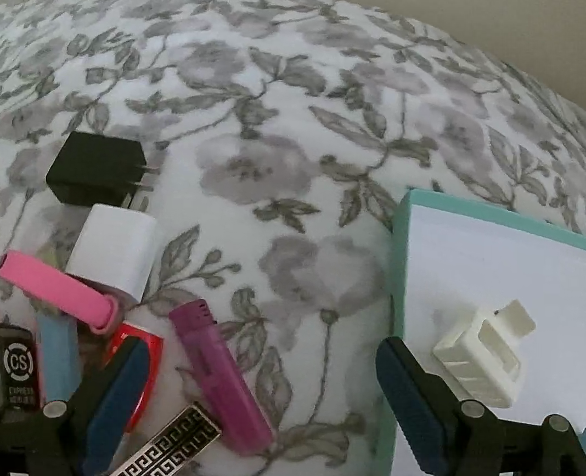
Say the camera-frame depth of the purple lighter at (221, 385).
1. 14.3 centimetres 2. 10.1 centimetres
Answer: 1
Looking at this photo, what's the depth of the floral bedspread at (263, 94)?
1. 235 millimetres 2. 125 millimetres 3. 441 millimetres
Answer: 1
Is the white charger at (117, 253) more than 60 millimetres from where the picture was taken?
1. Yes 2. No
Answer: 1
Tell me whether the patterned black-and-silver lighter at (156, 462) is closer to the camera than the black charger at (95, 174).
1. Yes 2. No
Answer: 1
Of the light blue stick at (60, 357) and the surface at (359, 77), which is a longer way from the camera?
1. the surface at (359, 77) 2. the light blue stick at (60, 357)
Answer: 1
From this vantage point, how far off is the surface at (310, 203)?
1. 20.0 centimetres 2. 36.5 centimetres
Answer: 1
